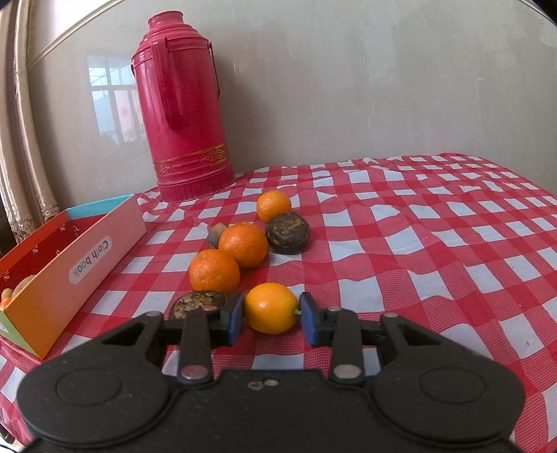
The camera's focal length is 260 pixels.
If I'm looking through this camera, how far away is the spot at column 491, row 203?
25.3cm
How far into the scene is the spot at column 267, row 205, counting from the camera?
27.9cm
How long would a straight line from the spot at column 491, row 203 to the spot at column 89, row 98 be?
86.6cm
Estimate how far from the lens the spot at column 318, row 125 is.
49.7cm
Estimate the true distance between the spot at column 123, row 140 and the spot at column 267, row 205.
49.0cm
